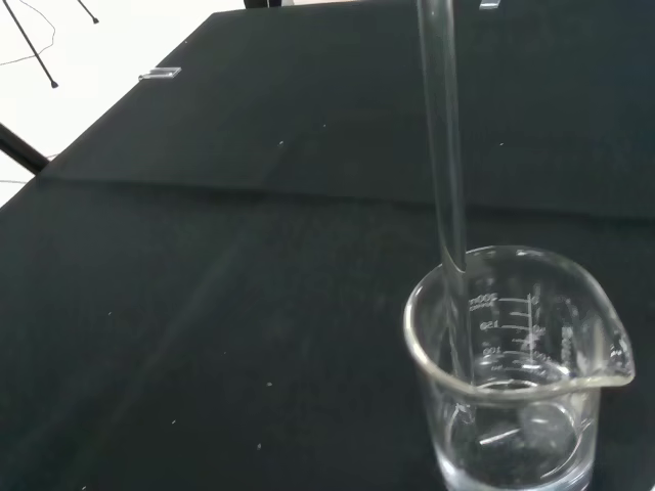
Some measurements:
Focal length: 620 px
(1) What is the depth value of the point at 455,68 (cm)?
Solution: 52.1 cm
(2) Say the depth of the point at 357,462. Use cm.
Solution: 28.9 cm
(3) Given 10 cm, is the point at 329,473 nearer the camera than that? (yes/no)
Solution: no
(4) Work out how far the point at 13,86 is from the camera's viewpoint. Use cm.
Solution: 273.3 cm
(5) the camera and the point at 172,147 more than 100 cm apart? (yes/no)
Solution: no
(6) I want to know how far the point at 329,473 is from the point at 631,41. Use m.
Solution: 0.419 m
